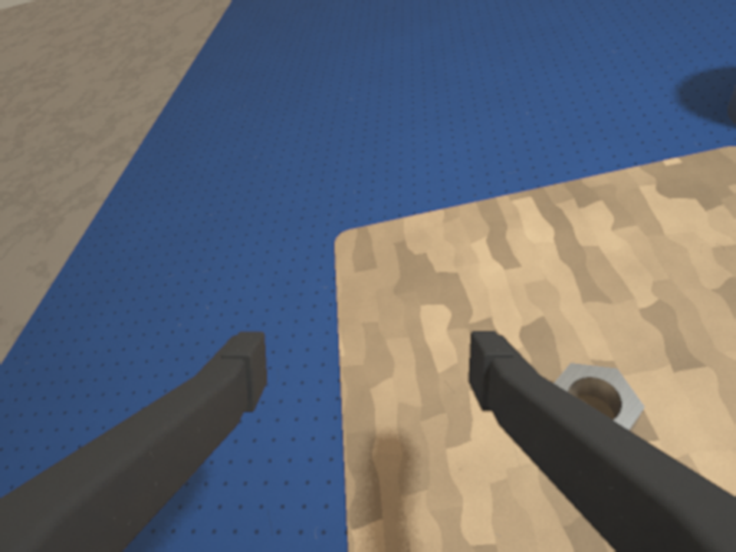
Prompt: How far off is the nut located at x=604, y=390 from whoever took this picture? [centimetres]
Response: Its depth is about 20.5 centimetres.

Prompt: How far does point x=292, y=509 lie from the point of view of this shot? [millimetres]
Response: Depth: 211 millimetres.

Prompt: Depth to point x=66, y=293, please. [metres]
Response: Estimated at 0.346 metres.

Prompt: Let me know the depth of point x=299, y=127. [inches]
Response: 16.9 inches, roughly.

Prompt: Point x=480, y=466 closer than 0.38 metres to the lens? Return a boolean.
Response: true

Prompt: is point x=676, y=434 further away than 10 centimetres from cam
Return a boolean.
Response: true

